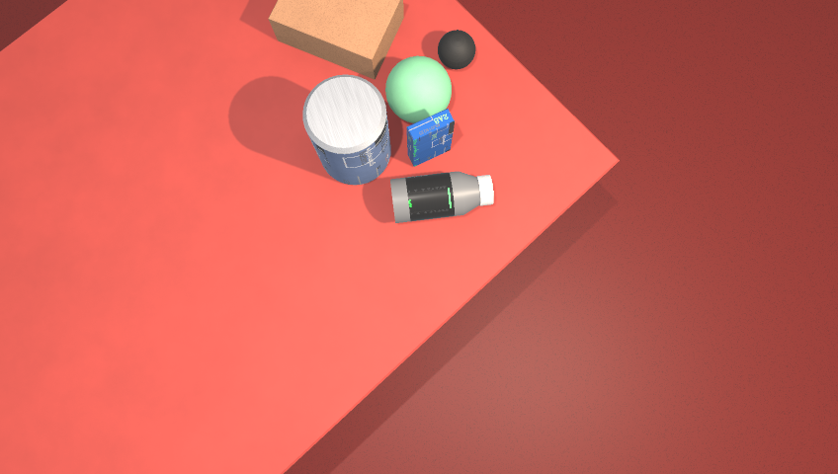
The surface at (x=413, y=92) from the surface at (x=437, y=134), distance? About 50mm.
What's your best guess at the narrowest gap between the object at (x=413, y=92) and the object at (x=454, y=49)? About 13mm.
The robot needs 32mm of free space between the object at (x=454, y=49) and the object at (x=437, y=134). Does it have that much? Yes.
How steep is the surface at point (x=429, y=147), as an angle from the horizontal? About 90°.
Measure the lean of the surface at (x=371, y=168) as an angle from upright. About 0°.
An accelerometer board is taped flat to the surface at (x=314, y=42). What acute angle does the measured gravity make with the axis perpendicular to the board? About 90°.
